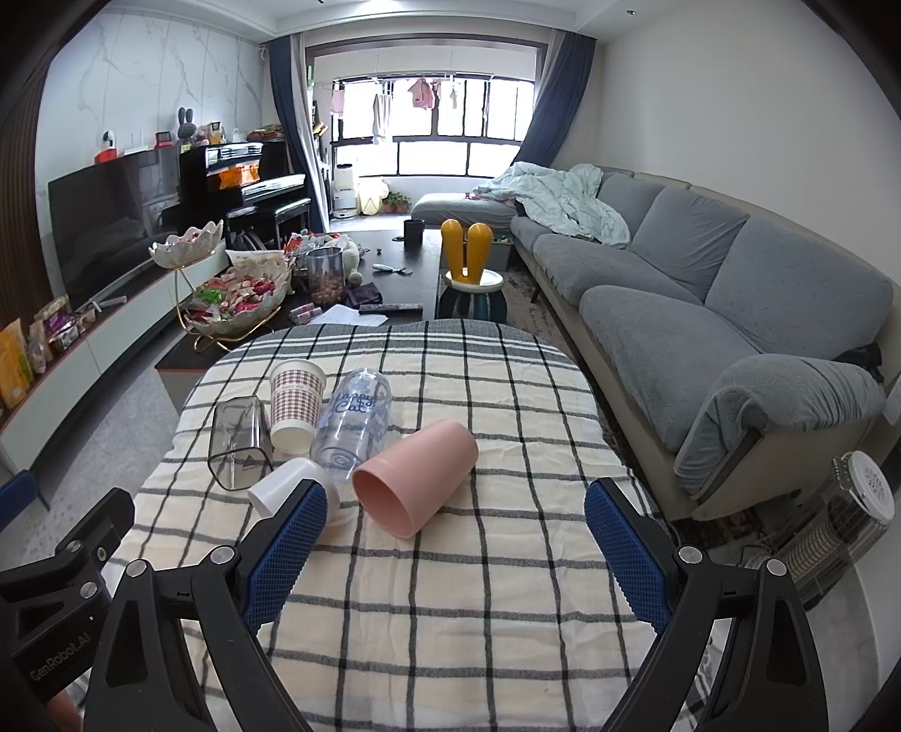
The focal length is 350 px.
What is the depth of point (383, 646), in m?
0.21
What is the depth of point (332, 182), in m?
3.91
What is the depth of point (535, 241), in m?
1.71
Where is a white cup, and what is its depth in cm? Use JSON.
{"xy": [267, 496], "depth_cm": 23.9}
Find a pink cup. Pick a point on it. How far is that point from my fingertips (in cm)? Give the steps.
Where the fingertips would meet: pixel (458, 483), depth: about 12.9 cm
Pink cup: pixel (405, 483), depth: about 26.3 cm
Ahead = object depth - fingertip depth = 26.3 - 12.9 = 13.4 cm
Right of the fingertips: about -4.1 cm
Down from the fingertips: about 3.9 cm
Total distance = sqrt(ahead^2 + right^2 + down^2) = sqrt(13.4^2 + (-4.1)^2 + 3.9^2) = 14.5 cm
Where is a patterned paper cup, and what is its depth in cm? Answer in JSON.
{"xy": [298, 382], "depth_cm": 36.5}
